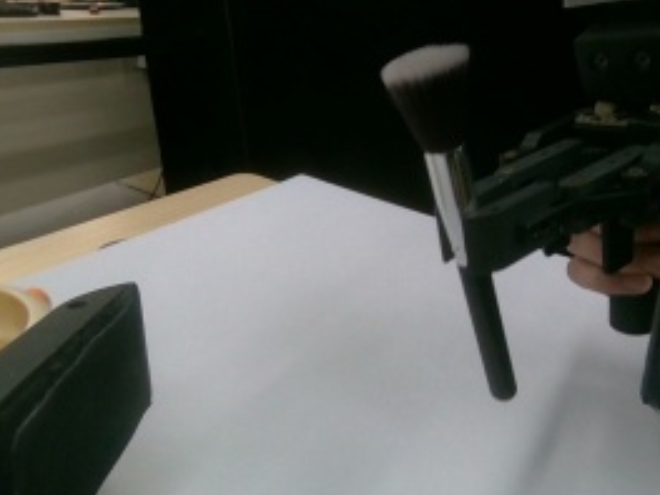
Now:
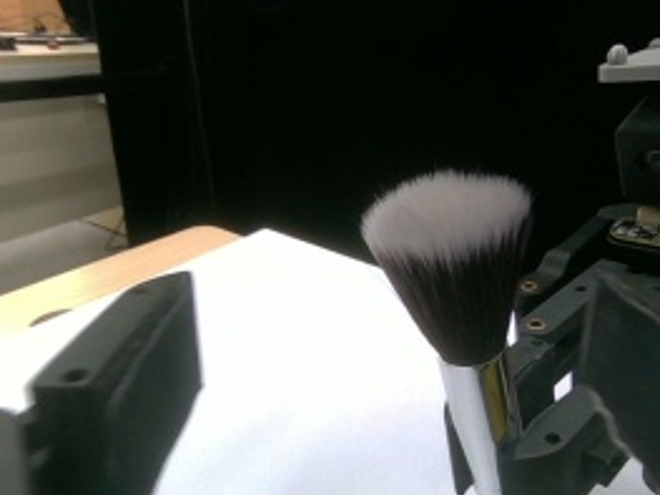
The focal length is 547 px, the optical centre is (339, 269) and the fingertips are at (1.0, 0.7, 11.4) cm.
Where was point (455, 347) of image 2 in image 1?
[432, 138]
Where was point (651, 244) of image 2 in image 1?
[599, 124]
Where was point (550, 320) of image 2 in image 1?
[517, 167]
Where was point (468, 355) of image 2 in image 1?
[440, 143]
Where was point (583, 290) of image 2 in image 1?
[546, 153]
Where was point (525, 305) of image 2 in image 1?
[505, 162]
